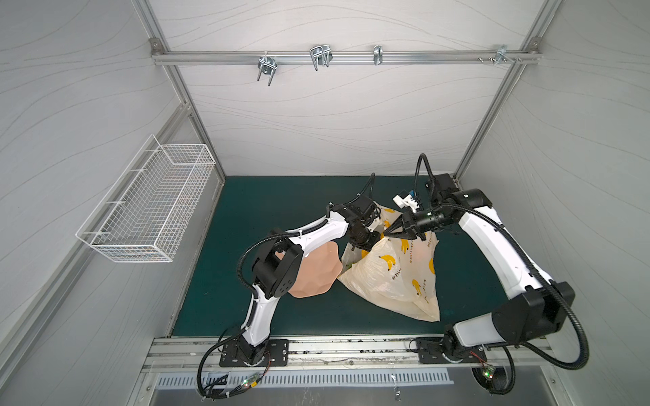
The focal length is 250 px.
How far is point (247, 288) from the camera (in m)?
0.528
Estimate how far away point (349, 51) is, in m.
0.823
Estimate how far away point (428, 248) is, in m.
0.870
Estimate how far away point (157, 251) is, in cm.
56.2
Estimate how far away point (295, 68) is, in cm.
87.4
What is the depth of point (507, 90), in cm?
91.9
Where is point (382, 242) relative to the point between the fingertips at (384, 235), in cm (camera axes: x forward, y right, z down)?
-1.3, -0.9, 1.8
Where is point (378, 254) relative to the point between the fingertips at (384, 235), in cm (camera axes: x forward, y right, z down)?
-0.2, -1.8, 5.6
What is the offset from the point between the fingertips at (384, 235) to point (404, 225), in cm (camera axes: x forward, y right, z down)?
-7.5, 3.5, -3.8
